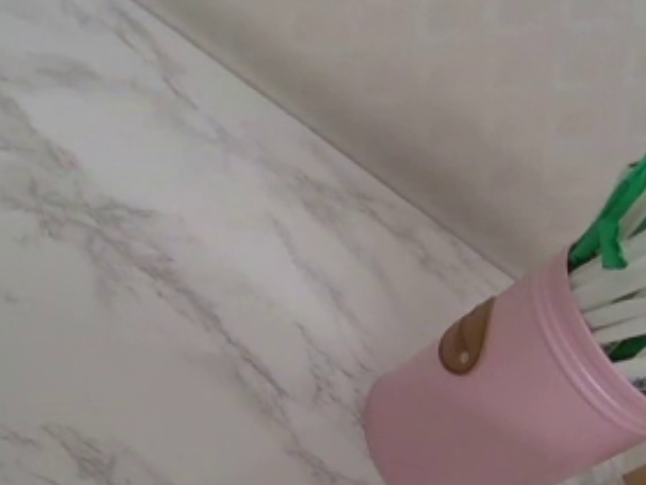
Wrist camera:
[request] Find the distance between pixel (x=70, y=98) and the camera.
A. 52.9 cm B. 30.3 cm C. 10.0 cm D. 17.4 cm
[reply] A. 52.9 cm
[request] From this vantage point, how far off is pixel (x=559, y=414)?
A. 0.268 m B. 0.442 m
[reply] B. 0.442 m
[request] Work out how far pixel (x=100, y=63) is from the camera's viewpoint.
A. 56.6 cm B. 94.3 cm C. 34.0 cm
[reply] A. 56.6 cm
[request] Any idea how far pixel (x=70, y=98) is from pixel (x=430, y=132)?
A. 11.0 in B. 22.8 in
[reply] A. 11.0 in
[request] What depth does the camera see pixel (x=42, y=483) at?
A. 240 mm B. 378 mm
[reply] B. 378 mm
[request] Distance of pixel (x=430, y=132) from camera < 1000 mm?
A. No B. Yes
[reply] B. Yes
